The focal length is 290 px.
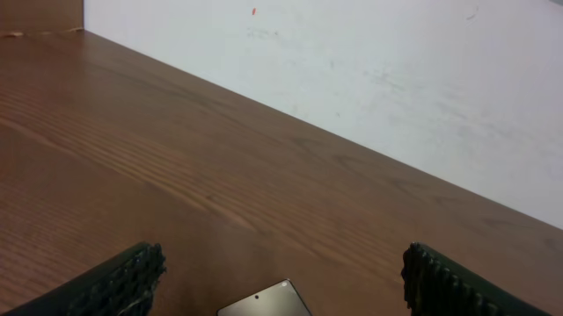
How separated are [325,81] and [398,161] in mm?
225

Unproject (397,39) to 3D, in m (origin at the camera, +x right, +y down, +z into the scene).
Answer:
(0.205, -0.215, 0.516)

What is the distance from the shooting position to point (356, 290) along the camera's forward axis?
296 millimetres

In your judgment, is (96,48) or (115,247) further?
(96,48)

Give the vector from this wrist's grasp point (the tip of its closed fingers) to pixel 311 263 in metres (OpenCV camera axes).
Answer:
(0.031, 0.080, 0.211)

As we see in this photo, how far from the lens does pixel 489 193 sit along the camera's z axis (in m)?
0.624

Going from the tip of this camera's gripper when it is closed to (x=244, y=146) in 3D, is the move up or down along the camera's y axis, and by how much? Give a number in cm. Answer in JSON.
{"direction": "up", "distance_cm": 5.3}

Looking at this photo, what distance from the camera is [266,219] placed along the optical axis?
1.098ft

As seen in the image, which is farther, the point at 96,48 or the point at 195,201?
the point at 96,48

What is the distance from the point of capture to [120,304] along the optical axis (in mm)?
76

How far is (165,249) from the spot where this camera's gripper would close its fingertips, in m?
0.205

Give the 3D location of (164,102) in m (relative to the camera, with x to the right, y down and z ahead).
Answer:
(-0.197, -0.093, 0.472)

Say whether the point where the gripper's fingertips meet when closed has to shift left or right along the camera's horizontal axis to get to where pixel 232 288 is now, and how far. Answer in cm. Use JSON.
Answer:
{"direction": "left", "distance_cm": 4.5}

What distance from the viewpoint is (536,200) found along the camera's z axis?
613mm

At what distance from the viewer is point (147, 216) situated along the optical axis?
11.16 inches

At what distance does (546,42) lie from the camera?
477 mm

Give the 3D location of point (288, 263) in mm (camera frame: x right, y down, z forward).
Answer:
(5, 109, 296)

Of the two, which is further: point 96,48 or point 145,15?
point 145,15

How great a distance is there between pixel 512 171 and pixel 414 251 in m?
0.663

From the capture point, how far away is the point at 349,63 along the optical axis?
21.68 inches

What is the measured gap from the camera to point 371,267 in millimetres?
330

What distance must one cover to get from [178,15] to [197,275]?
0.523 meters

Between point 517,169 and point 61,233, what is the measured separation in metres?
0.760

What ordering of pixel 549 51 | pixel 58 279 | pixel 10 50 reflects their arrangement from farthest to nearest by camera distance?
1. pixel 549 51
2. pixel 10 50
3. pixel 58 279

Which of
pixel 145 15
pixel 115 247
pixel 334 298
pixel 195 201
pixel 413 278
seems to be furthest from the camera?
pixel 145 15

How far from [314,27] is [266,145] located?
0.248m

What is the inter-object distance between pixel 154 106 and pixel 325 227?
0.320 metres
